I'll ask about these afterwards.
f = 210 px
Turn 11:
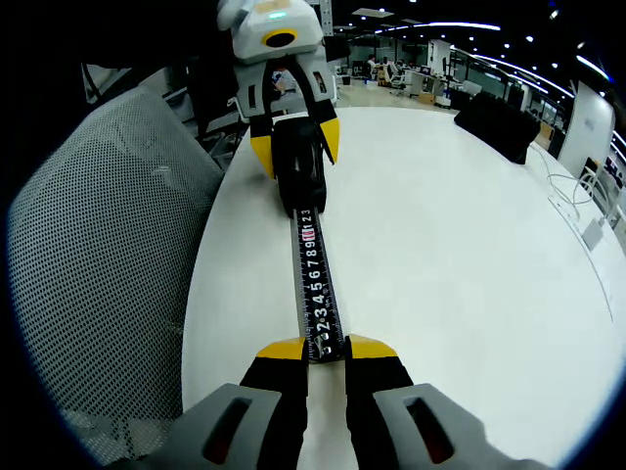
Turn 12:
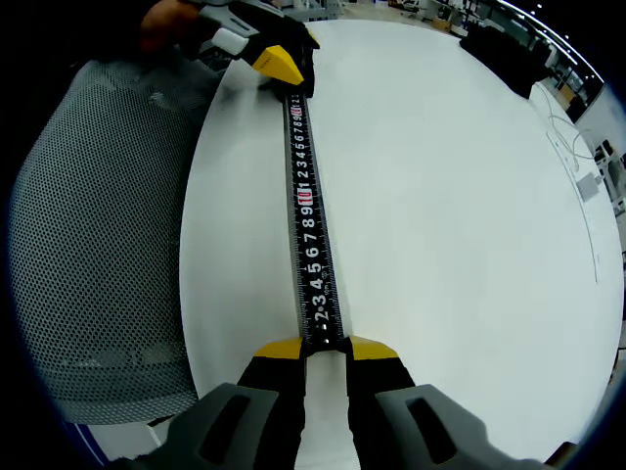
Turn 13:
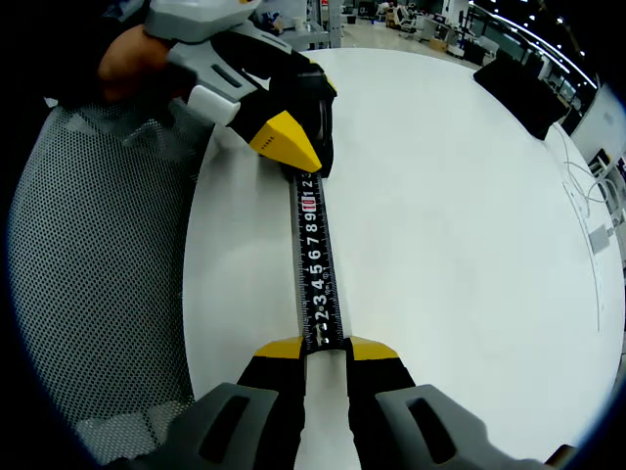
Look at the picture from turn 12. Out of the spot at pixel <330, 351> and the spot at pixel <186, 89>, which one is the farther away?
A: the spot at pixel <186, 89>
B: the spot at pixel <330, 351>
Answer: A
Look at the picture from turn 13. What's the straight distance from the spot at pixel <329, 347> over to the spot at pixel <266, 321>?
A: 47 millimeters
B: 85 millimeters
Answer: A
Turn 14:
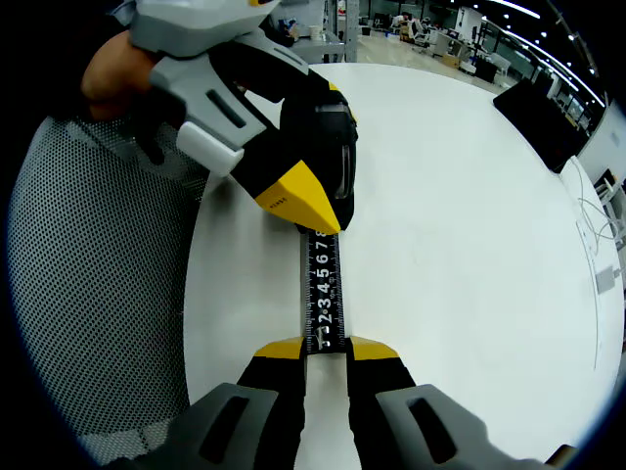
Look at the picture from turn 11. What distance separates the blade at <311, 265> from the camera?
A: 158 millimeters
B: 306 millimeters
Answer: A
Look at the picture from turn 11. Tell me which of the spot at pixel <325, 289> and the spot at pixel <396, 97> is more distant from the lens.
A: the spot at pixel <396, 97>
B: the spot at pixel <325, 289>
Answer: A
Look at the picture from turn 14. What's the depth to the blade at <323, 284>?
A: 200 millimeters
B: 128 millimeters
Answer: B
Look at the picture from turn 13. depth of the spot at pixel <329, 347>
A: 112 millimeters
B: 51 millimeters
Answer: A
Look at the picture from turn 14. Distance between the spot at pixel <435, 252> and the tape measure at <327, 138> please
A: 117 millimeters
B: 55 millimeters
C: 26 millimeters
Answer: A
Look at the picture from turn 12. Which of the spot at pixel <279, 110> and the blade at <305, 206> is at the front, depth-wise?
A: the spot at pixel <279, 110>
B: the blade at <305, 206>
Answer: B
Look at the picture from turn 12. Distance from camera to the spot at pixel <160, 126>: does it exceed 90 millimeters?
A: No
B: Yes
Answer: B
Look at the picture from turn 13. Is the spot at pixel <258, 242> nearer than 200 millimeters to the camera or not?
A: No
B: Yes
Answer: B
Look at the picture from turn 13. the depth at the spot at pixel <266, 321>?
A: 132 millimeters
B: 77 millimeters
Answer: A
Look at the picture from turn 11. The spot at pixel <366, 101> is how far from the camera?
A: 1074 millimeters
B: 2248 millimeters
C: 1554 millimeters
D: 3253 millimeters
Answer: D
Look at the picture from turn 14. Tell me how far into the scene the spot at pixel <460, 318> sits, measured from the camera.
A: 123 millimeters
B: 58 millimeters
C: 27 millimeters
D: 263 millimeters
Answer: A
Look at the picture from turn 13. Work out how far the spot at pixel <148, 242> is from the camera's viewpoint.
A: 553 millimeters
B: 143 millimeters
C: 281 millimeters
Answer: B
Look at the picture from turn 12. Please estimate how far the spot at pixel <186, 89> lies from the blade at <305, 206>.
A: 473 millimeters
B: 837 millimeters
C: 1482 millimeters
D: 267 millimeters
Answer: D
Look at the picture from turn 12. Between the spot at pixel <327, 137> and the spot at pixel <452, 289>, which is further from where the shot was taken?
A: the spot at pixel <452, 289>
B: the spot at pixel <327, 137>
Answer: B
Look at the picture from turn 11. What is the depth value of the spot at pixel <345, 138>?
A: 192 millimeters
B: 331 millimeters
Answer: B
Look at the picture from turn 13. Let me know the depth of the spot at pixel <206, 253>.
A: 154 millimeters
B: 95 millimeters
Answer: A
